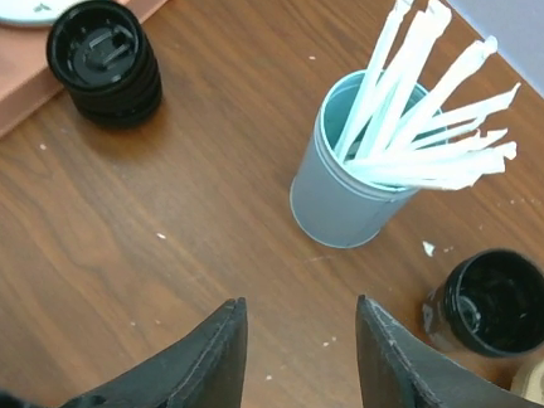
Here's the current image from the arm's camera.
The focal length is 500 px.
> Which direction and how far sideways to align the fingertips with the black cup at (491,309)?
Right: 0.180 m.
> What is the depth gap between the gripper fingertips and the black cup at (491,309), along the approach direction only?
0.177 m.
